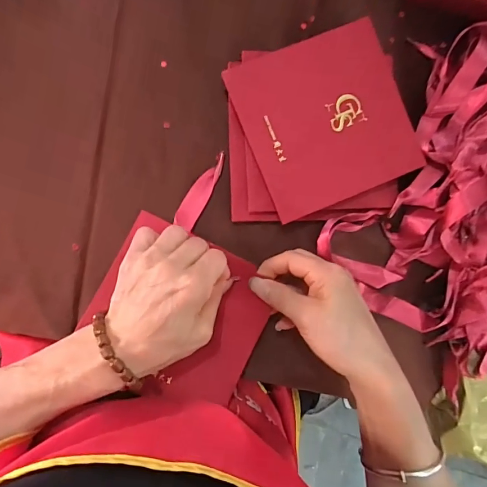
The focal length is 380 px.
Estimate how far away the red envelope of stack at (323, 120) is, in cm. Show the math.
Endpoints: (324, 32), (383, 207)
True size ≈ 16.0 cm
Size in the image = √((383 - 324)² + (207 - 32)²) = 185 px
Distance = focal length × true size / size in the image = 380 × 16.0 / 185 = 32.9 cm
